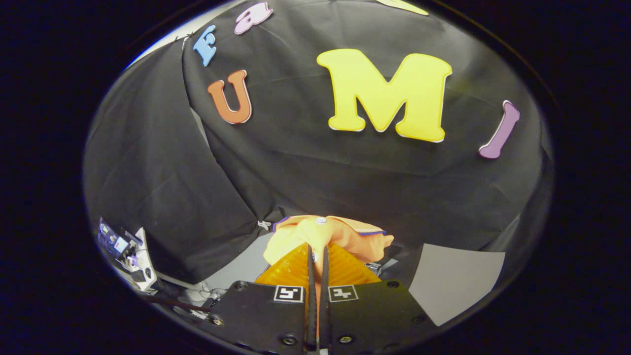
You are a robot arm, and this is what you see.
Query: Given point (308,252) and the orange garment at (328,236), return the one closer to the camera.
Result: Point (308,252)
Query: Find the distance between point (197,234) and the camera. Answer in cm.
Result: Approx. 90.8 centimeters
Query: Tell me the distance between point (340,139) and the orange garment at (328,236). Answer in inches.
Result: Approx. 17.7 inches
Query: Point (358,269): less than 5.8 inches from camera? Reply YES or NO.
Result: YES
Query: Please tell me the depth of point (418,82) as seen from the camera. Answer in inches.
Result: Approx. 10.4 inches
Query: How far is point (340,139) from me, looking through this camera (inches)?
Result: Approx. 20.7 inches
